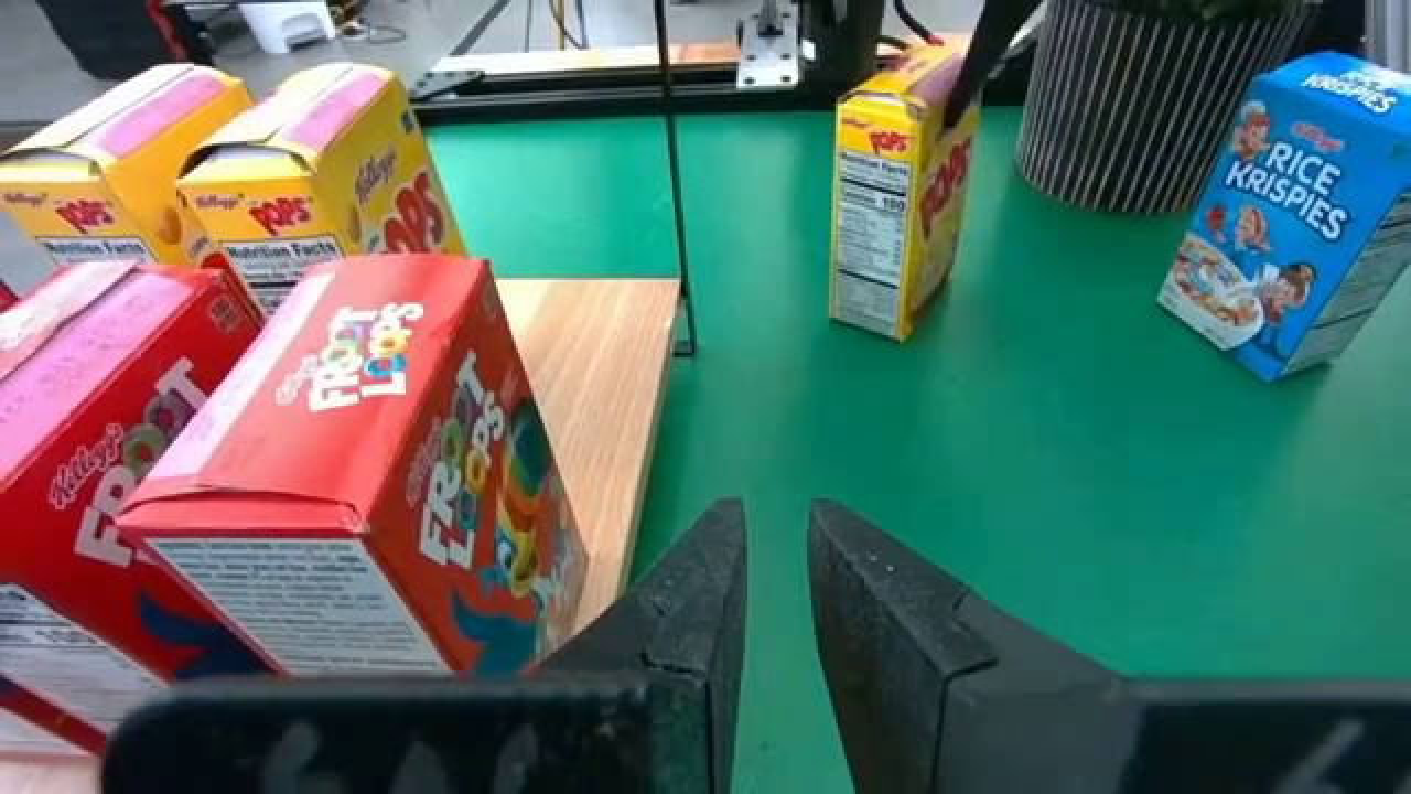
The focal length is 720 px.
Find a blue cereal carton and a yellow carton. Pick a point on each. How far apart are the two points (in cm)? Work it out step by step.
Blue cereal carton: pixel (1295, 245), depth: about 30.4 cm
Yellow carton: pixel (905, 157), depth: about 30.7 cm
Offset in the image plane: about 17.3 cm
Depth offset = 30.7 - 30.4 = 0.3 cm
Total distance = sqrt(offset in the image plane^2 + depth offset^2) = sqrt(17.3^2 + 0.3^2) = 17.3 cm
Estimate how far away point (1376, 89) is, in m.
0.27
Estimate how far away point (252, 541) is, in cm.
11.4
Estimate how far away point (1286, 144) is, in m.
0.30
